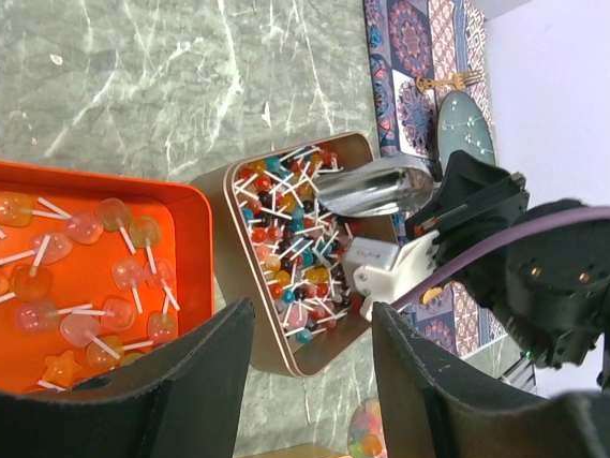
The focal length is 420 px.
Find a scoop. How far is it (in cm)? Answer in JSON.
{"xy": [392, 185], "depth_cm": 40.3}
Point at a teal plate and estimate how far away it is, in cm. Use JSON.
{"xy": [462, 126], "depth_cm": 69.9}
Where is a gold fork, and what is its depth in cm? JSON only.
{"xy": [462, 79], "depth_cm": 73.0}
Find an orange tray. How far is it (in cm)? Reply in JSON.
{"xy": [178, 206], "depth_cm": 30.9}
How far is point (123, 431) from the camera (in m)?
0.058
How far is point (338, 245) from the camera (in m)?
0.449
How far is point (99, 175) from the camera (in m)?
0.239
